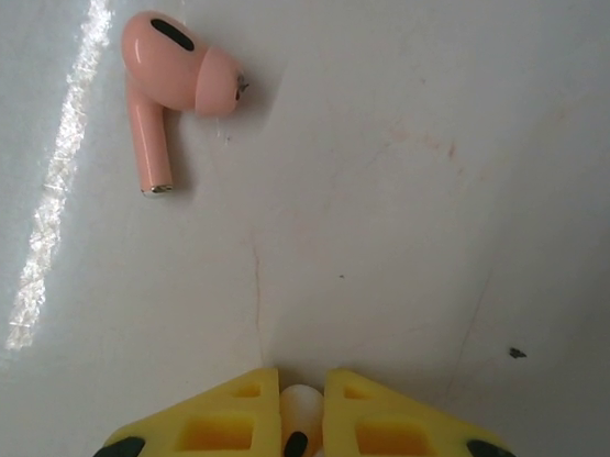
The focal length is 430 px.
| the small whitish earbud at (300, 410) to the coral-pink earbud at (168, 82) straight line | 65 millimetres |
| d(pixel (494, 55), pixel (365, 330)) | 61 millimetres |
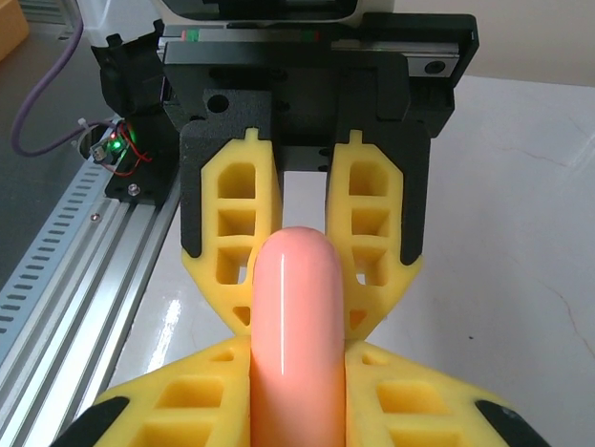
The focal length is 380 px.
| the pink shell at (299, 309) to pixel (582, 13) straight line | 775 millimetres |
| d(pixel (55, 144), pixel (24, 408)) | 305 millimetres |
